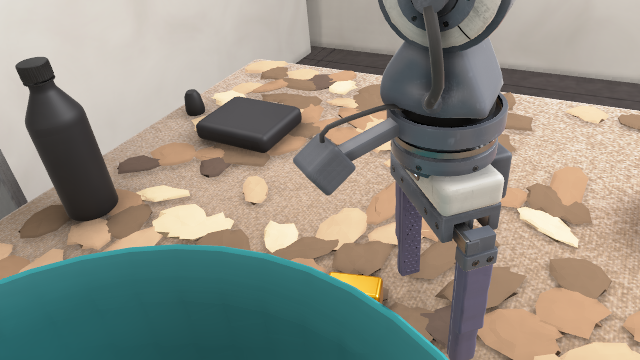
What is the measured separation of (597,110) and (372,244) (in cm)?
40.0

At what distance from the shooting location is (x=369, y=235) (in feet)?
1.656

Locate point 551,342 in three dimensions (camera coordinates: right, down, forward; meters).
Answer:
(0.179, 0.125, 0.386)

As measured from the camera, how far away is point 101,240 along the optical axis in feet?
1.747

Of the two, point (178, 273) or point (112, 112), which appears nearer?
point (178, 273)

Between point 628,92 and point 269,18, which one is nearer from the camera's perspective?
point 628,92

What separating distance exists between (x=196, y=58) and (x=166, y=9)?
260mm

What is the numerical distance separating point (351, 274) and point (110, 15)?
5.510 ft

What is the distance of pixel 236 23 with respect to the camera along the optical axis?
236.8 cm

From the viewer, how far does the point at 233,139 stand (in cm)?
66.1

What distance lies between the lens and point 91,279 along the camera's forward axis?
311mm

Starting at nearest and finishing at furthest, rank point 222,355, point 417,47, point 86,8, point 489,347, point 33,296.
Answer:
1. point 417,47
2. point 33,296
3. point 222,355
4. point 489,347
5. point 86,8

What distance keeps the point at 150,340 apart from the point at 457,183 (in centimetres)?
22.8

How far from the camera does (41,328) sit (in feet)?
1.021

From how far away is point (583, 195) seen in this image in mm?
532

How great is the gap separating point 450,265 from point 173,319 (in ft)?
0.834

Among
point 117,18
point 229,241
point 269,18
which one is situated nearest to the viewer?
point 229,241

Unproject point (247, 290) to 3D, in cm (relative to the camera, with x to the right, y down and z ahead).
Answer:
(-4.4, 6.7, 30.2)

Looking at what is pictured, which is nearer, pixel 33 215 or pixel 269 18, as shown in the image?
pixel 33 215

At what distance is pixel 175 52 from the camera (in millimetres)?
2073

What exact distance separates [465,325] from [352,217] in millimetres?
216

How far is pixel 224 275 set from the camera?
30.6 cm

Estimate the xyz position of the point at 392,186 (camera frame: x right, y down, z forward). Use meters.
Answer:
(0.082, 0.007, 0.569)
